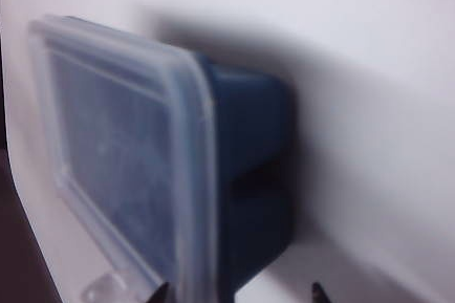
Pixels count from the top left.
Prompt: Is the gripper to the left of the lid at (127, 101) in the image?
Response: No.

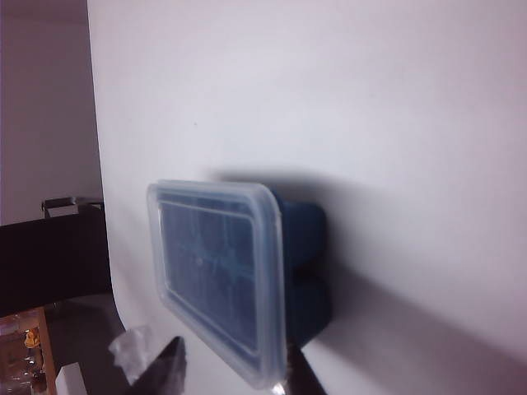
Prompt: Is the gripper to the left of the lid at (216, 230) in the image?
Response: No.

